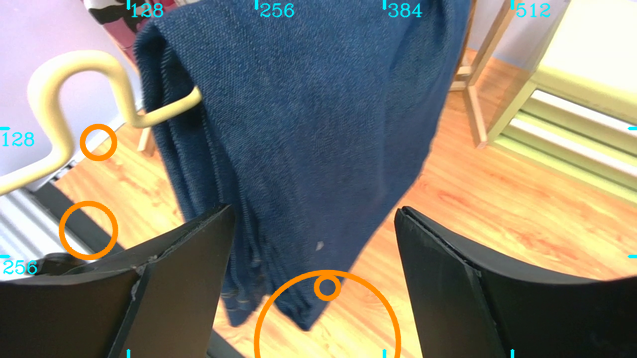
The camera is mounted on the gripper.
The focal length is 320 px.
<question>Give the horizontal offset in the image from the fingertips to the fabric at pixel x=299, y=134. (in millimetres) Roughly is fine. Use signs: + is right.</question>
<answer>-5</answer>
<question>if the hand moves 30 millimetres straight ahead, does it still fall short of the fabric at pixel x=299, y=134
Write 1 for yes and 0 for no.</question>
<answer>0</answer>
